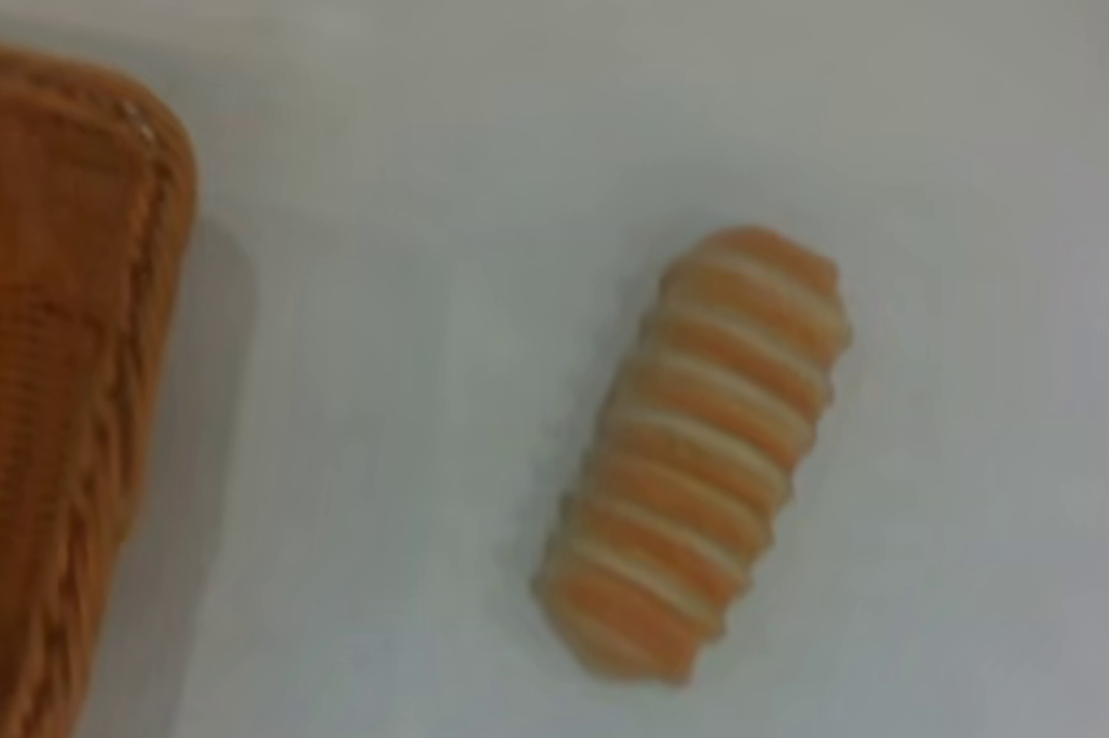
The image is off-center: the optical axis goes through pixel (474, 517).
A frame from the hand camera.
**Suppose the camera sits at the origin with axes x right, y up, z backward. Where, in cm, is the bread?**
7.1, 3.3, -39.6

